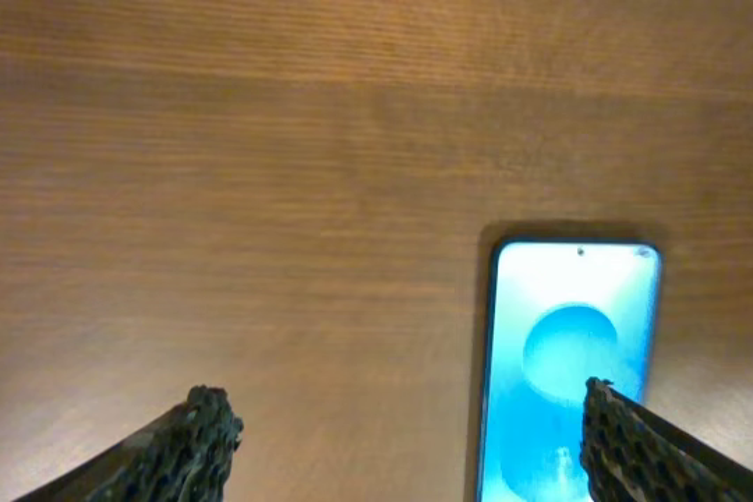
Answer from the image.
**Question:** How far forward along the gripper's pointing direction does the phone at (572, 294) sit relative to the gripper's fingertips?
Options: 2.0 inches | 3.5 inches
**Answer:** 3.5 inches

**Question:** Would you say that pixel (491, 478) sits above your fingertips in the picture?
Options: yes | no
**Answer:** no

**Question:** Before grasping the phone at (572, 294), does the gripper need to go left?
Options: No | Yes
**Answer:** No

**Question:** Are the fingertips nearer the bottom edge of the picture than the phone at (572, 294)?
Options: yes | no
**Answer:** yes

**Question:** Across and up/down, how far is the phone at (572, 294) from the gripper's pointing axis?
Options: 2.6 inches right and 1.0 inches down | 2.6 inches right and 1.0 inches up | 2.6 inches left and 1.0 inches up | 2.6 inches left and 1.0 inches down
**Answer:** 2.6 inches right and 1.0 inches down

